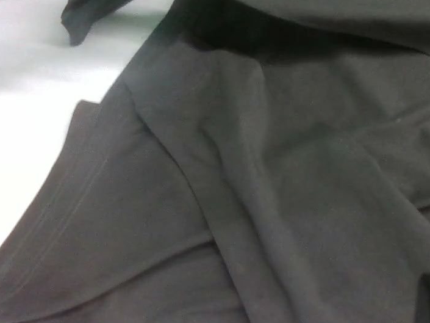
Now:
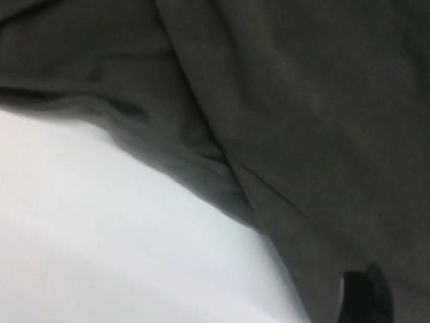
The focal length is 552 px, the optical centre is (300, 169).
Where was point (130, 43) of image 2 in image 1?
[209, 302]
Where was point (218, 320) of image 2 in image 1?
out of view
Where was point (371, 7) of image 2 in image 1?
[393, 266]
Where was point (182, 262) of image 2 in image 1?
out of view
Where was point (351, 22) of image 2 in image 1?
[378, 279]
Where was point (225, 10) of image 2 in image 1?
[281, 273]
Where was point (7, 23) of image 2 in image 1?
[116, 291]
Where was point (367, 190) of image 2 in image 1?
out of view
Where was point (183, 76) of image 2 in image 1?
out of view
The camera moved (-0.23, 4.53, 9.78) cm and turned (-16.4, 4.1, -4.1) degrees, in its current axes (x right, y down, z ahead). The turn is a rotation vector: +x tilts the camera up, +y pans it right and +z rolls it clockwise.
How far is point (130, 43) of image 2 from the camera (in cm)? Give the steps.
Match in image 1: (209, 302)
Lens distortion: small
Corrected for the turn = (209, 302) rotated by (16.4, -4.1, 4.1) degrees = (167, 134)
Disparity in y = 134 - 43 = 91 px
Pixels from centre = 134 - 169 = -35 px
Depth = (focal length * move down - pixels from centre * move ahead) / disparity = (552 * 4.53 - (-35) * 9.78) / 91 = (2500.56 - (-342.3)) / 91 = 2842.86 / 91 = 31.2 cm
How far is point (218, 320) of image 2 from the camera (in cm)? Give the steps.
Match in image 1: out of view, so can't triangulate
Depth ~ 27.4 cm
